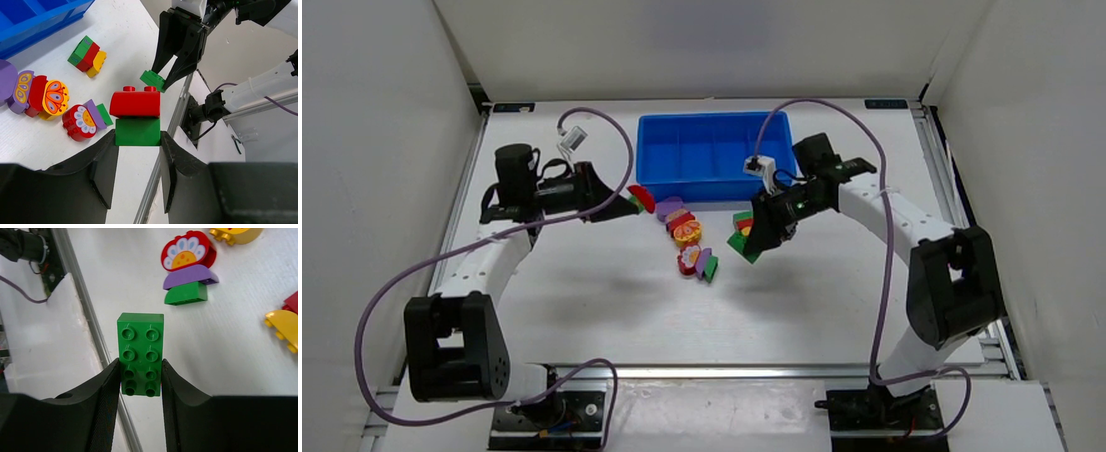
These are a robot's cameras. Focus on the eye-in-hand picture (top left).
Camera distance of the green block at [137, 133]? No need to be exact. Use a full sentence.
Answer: Looking through the camera, the green block at [137, 133] is about 0.13 m away.
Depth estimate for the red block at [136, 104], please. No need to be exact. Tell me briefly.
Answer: The red block at [136, 104] sits 0.11 m from the camera.
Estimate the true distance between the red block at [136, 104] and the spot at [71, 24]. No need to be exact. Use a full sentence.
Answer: The red block at [136, 104] and the spot at [71, 24] sit about 0.39 m from each other.
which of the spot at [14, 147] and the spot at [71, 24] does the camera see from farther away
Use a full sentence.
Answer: Of the spot at [14, 147] and the spot at [71, 24], the one sitting further away is the spot at [71, 24].
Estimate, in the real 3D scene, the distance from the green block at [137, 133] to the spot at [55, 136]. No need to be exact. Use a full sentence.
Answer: Taking depth into account, the green block at [137, 133] and the spot at [55, 136] are 0.24 m apart.
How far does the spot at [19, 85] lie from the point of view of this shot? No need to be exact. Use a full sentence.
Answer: Seen from the camera, the spot at [19, 85] lies at a depth of 0.26 m.
